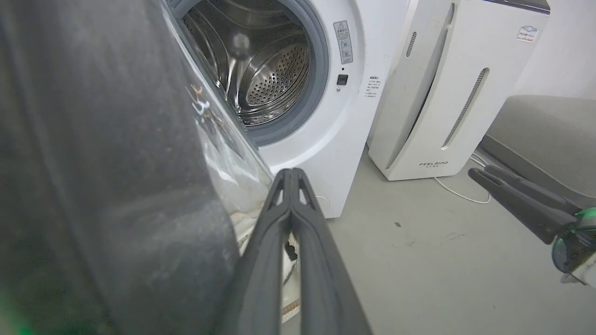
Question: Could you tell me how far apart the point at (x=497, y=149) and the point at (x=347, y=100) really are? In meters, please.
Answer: 1.179 meters.

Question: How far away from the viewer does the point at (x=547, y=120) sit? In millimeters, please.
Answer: 953 millimeters.

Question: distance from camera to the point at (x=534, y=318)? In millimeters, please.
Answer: 568 millimeters.

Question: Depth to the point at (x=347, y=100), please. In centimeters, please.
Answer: 52.7 centimeters.

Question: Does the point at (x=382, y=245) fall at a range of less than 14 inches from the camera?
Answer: No.

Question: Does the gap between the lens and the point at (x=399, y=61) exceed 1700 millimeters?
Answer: No.

